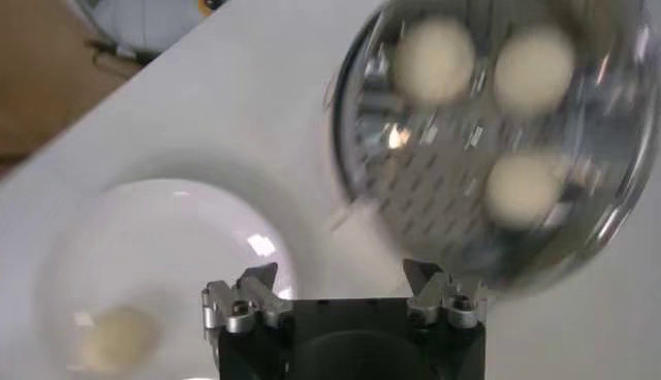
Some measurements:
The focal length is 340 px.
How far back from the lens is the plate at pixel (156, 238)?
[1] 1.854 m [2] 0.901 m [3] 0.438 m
[3]
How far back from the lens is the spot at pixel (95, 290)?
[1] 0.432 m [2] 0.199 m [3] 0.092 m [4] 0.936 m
[1]
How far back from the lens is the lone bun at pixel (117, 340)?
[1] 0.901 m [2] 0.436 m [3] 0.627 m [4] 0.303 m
[2]
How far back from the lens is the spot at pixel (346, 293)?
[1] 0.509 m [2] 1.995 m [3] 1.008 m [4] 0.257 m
[1]
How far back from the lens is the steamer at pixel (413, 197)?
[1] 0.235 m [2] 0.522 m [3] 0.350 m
[3]
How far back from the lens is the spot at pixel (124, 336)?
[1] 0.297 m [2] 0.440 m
[2]
